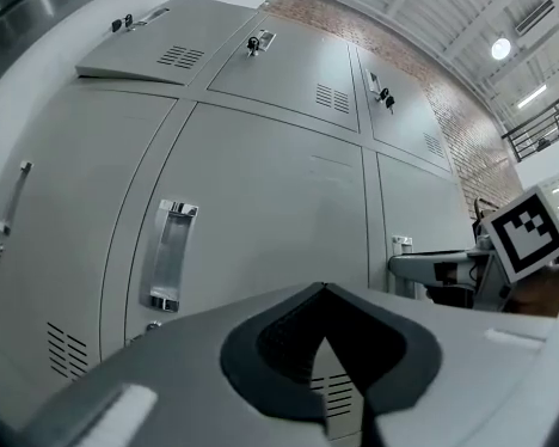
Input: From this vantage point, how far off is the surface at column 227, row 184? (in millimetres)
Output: 200 mm
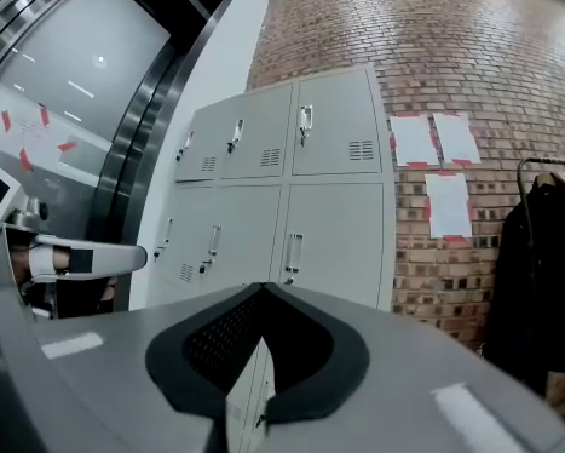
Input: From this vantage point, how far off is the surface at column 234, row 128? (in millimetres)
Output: 671 mm
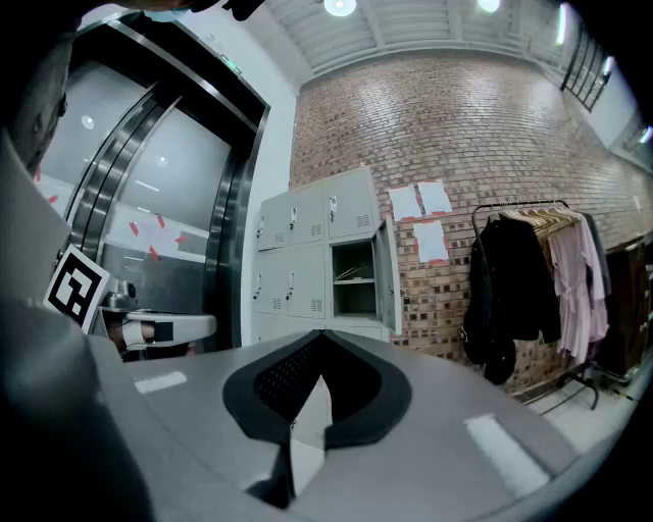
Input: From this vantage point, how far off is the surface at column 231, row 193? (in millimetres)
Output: 1140 mm
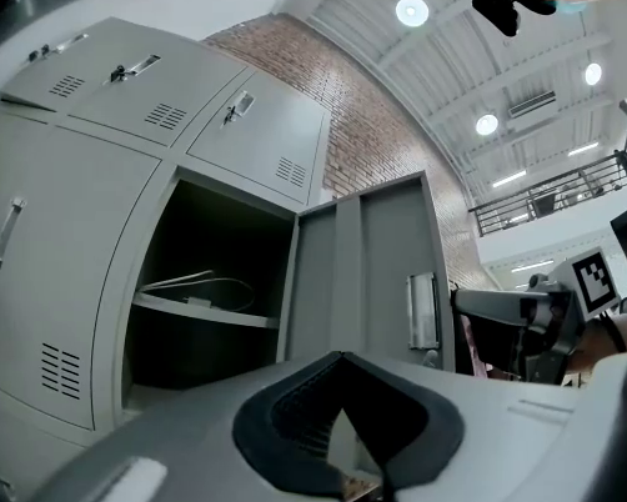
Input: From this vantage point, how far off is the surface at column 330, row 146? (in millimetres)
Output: 1216 mm
